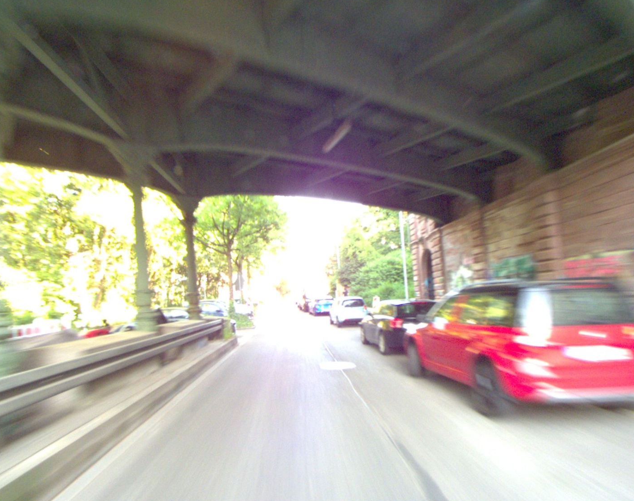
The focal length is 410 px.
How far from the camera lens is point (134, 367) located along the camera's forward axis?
19.1ft

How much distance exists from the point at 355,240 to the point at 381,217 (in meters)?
12.6

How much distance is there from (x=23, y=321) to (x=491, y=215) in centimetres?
2073

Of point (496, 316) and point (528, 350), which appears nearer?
point (528, 350)

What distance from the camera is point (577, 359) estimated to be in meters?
4.29

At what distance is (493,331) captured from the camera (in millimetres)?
4984

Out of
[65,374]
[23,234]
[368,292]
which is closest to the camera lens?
[65,374]

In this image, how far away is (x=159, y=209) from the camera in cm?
2617

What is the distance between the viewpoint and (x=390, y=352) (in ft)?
33.3

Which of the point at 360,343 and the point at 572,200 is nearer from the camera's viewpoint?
the point at 572,200

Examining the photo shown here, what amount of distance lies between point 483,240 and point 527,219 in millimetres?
2762

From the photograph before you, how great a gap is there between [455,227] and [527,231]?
5.51 m

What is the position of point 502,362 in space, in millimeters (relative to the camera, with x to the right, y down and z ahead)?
(2041, 1251, 4554)

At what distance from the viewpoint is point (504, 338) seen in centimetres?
472

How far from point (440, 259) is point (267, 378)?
1391 centimetres

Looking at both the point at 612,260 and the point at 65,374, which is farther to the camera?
the point at 612,260

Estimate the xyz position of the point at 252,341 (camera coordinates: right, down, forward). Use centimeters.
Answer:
(-261, 366, 1580)

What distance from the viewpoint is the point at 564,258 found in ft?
37.5

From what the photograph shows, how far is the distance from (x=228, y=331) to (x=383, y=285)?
70.1 feet

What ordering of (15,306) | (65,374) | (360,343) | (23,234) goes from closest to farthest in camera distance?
1. (65,374)
2. (360,343)
3. (15,306)
4. (23,234)

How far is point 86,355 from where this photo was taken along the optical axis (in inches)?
200

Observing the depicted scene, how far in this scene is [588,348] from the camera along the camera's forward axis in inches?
170

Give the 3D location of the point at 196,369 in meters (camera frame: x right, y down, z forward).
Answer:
(-2.49, 2.44, 8.00)
